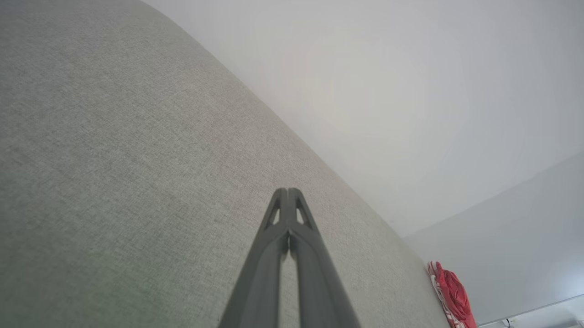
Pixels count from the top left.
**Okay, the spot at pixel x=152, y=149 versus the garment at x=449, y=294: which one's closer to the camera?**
It looks like the spot at pixel x=152, y=149 is nearer.

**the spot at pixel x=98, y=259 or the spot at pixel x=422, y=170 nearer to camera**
The spot at pixel x=98, y=259 is closest.

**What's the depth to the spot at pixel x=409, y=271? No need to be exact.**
The depth is 45 centimeters.

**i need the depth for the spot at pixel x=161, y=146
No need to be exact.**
Around 20 centimeters.

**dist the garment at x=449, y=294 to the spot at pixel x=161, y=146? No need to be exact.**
It comes to 64 centimeters.

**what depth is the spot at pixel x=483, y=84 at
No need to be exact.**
Somewhere near 52 centimeters.

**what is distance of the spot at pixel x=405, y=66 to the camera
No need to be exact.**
The camera is 52 centimeters from the spot at pixel x=405, y=66.

